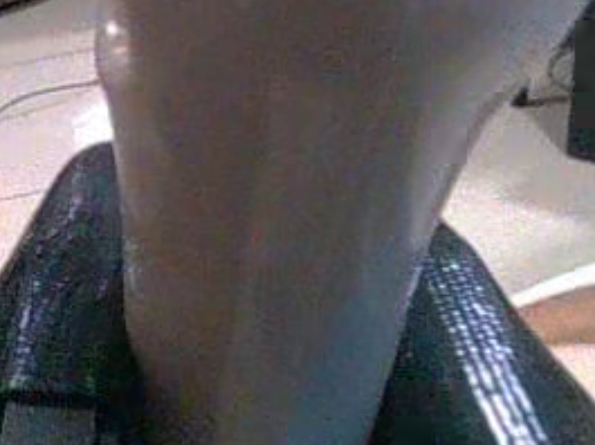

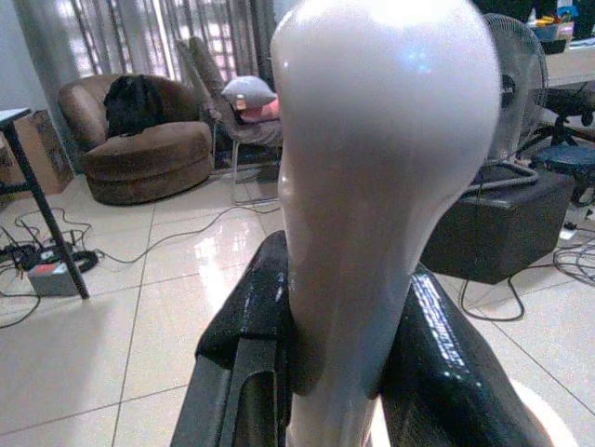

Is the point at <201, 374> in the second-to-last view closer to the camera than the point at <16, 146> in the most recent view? Yes.
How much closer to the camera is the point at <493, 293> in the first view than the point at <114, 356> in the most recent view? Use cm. 98.3 centimeters.
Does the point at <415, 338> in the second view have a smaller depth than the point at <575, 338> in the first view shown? Yes.
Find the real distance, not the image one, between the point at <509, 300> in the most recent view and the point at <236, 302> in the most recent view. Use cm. 125.7 centimeters.
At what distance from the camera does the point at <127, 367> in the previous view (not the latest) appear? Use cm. 6.2 centimeters.
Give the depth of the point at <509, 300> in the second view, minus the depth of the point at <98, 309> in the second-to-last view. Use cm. 106.6 centimeters.
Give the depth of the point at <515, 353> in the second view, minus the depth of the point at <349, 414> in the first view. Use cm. 89.7 centimeters.
